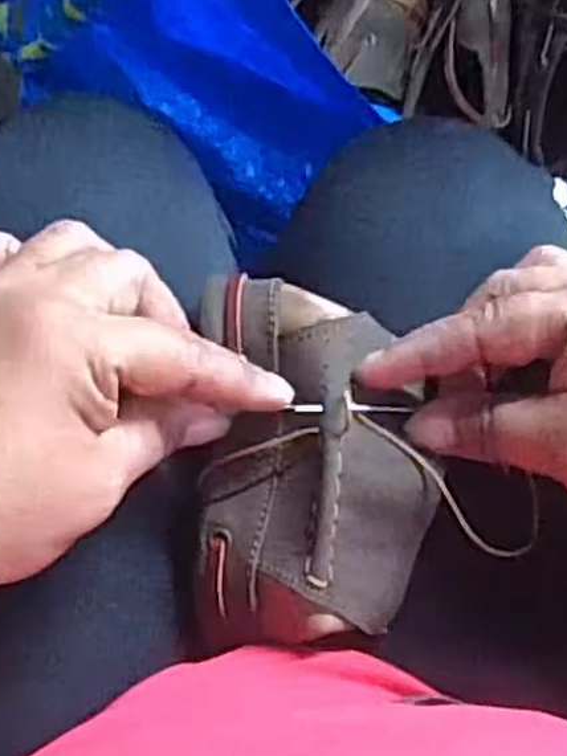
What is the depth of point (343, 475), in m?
0.296
